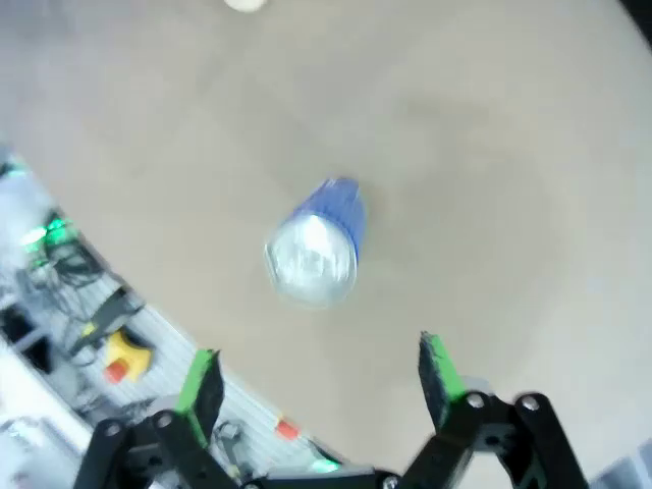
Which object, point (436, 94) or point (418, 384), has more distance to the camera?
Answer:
Point (418, 384) is farther.
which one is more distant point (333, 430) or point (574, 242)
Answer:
It would be point (333, 430).
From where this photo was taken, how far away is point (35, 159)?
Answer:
Point (35, 159) sits about 14.5 inches away.
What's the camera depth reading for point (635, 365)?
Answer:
Depth: 12.8 inches.
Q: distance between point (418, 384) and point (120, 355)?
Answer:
Just about 20.2 inches.
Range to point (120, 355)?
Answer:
About 22.6 inches.
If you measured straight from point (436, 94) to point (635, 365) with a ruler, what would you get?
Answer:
Somewhere around 15.9 inches.
